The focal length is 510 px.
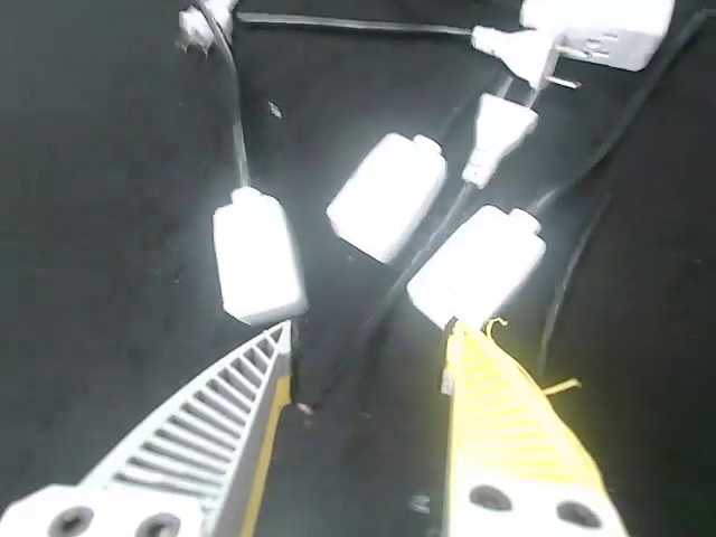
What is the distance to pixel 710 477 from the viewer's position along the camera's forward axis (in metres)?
0.170

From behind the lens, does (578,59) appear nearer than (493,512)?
No

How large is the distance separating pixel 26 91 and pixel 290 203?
0.191 meters

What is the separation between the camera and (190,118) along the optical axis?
271mm

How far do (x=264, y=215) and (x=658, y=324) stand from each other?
6.18 inches

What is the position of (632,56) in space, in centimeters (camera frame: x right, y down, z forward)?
(12.1, -8.6, 21.5)

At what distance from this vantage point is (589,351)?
7.50 inches

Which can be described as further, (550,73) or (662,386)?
(550,73)

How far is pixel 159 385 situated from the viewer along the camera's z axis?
8.71 inches

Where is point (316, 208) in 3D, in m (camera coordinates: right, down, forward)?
(-0.013, -0.024, 0.231)

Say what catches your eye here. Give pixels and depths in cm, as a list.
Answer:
- white outlet (600, 25): 20.7 cm
- loose two-prong plug (492, 125): 21.2 cm

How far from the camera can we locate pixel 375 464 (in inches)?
7.53

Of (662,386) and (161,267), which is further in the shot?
(161,267)

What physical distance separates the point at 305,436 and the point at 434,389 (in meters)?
0.053

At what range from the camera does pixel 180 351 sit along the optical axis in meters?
0.224

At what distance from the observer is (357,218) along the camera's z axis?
202 millimetres

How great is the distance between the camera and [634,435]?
179mm

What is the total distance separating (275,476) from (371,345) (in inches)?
2.45
